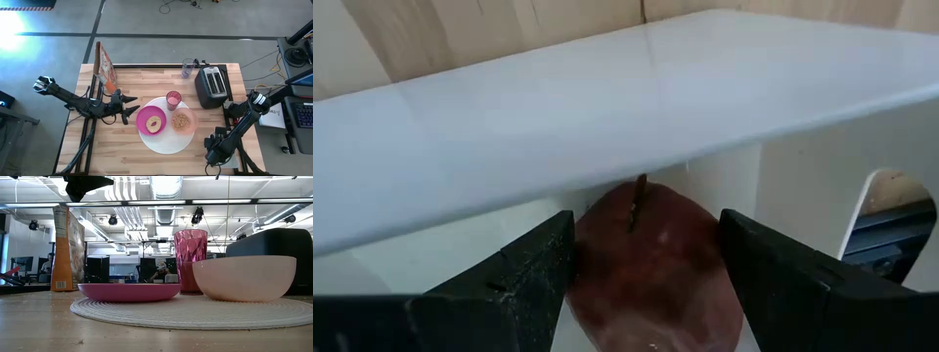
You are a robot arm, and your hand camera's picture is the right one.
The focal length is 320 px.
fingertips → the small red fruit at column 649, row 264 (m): 0.017
